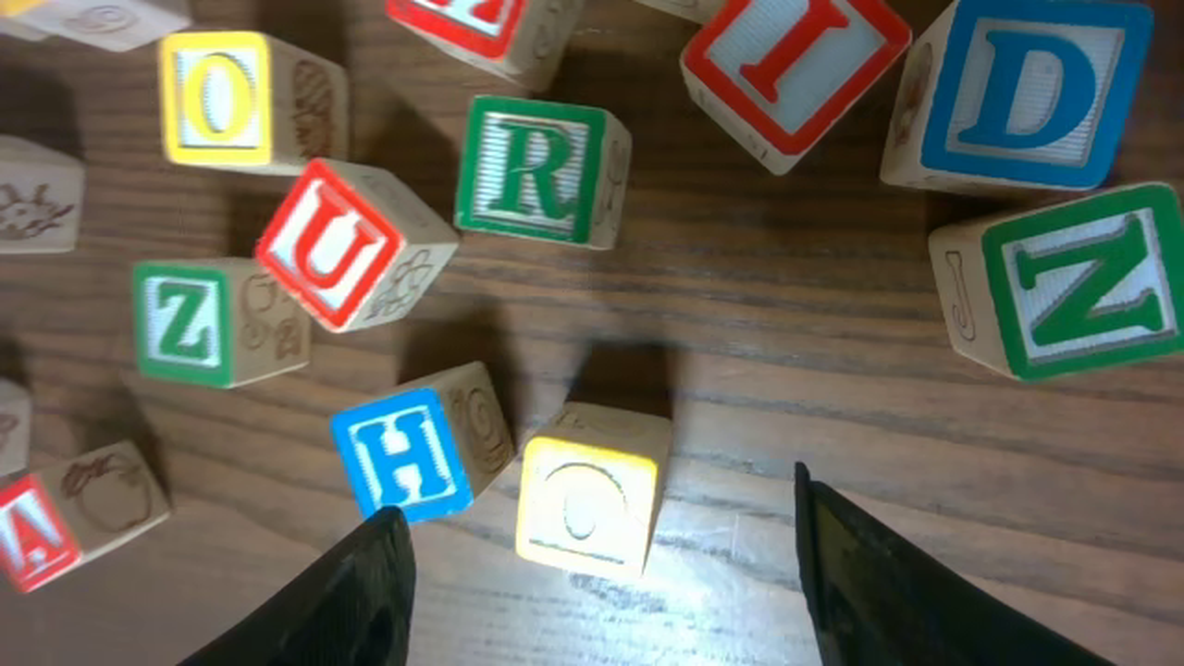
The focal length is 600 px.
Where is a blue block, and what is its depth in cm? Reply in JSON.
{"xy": [393, 433], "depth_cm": 14.0}
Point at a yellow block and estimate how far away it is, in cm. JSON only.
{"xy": [215, 63], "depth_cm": 13.7}
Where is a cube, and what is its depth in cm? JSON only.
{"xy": [252, 93], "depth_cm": 13.6}
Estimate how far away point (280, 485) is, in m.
0.187
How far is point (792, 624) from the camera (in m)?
0.156
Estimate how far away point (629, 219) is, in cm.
15.1
